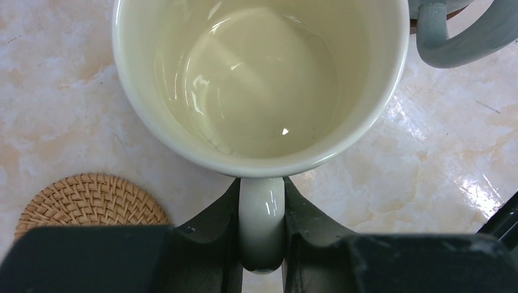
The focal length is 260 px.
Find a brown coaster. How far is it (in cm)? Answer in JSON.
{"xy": [454, 13], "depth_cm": 16.8}
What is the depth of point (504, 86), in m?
0.18
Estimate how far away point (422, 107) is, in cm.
18.1
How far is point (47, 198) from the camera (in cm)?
16.6
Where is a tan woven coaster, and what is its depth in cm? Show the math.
Location: (88, 198)
Edge pixels: (25, 209), (151, 196)
Size in pixels = sqrt((151 - 25)**2 + (209 - 196)**2) = 127 px
True size ~ 7.9 cm
Distance = focal length * true size / size in pixels = 260 * 7.9 / 127 = 16.2 cm
